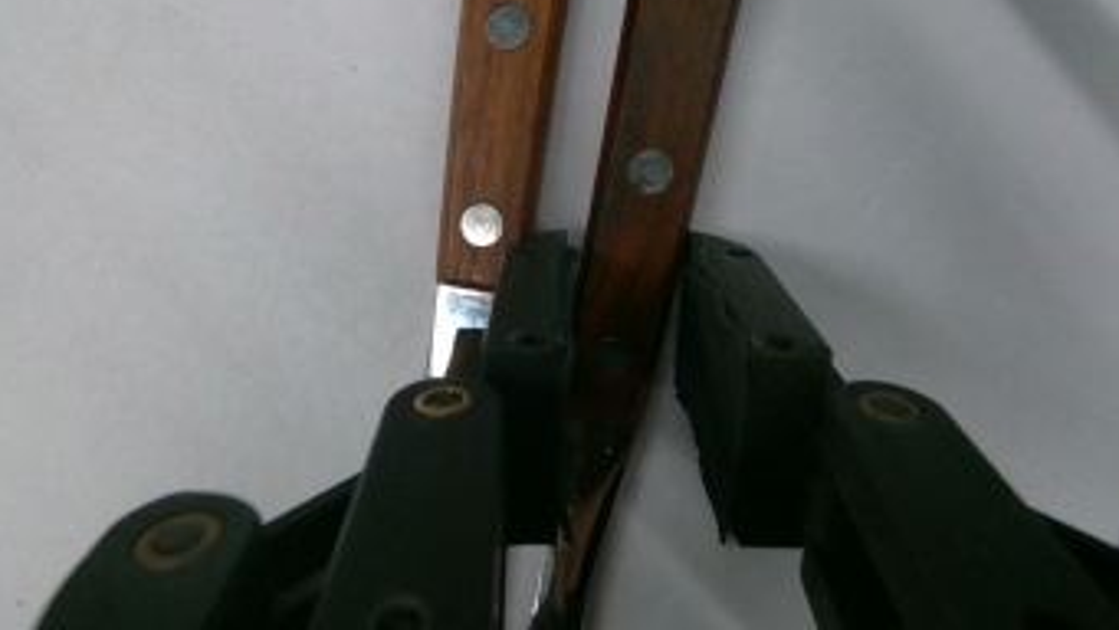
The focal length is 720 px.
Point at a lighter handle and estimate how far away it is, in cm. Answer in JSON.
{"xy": [516, 57], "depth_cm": 10.1}
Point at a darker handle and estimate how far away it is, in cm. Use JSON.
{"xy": [680, 57], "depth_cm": 8.2}
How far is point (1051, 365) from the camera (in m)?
0.104
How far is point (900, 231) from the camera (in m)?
0.106
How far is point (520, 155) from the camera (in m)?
0.103
